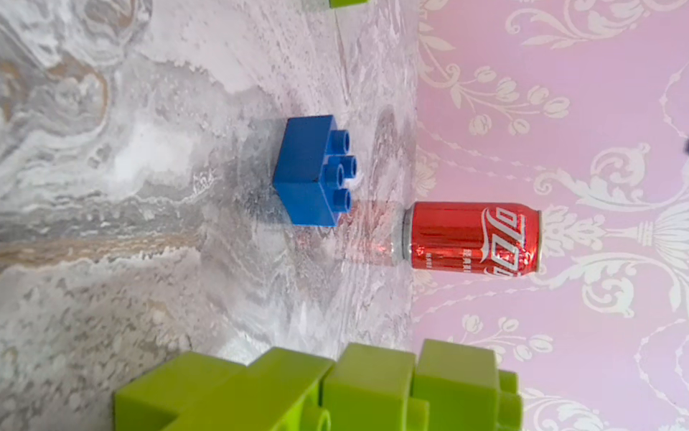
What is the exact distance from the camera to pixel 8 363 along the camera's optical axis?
75 millimetres

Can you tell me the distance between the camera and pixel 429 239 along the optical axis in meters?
0.517

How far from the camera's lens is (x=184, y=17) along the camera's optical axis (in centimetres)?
12.9

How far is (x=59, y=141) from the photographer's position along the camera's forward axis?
0.279 ft

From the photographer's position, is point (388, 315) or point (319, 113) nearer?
point (319, 113)

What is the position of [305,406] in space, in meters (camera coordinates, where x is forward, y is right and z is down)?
(0.114, -0.010, 0.042)

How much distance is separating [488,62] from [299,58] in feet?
1.538

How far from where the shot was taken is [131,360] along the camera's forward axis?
10.9 cm

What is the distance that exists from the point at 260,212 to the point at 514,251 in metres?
0.366

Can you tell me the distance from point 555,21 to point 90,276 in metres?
0.631

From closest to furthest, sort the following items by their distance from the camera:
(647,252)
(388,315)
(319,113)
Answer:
1. (319,113)
2. (388,315)
3. (647,252)

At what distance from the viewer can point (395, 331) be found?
51.0cm

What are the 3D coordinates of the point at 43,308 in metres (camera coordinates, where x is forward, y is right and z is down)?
(0.082, -0.058, 0.017)

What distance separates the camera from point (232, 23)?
0.156 meters

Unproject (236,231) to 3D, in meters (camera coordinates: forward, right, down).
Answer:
(0.164, -0.038, 0.005)

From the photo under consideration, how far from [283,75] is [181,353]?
0.386ft

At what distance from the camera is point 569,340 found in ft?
2.191

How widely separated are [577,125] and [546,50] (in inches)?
3.35

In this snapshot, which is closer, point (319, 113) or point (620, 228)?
point (319, 113)

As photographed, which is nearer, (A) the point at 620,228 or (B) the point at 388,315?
(B) the point at 388,315

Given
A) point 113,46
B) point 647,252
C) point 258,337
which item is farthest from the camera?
point 647,252

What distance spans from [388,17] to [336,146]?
0.250m

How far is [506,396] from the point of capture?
13.9 centimetres
